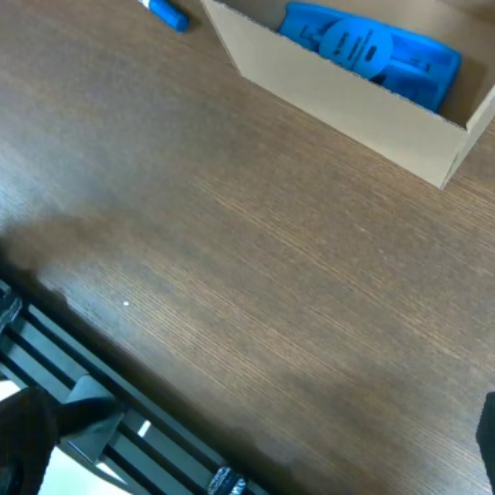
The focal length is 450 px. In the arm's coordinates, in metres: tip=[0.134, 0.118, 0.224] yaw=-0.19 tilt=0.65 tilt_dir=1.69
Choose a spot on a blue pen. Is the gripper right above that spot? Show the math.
Blue pen: at (182, 22)
Going straight down, the gripper lands at: (342, 353)
Error right in the image: about -0.134 m
Error up in the image: about 0.282 m
Image right, in the arm's axes = (cos(yaw), sin(yaw)) = (cos(-0.19), sin(-0.19)) = (0.982, -0.189)
Image up, in the arm's axes = (-sin(yaw), cos(yaw)) = (0.189, 0.982)
Move = error right * image right + error up * image up = -0.134 * (0.982, -0.189) + 0.282 * (0.189, 0.982) = (-0.078, 0.302) m
Goal = tip + move = (0.134, 0.118) + (-0.078, 0.302) = (0.056, 0.420) m
Length of the move = sqrt((-0.078)^2 + 0.302^2) = 0.312 m
Lined up (within 0.02 m)? 0.312 >= 0.02, so no
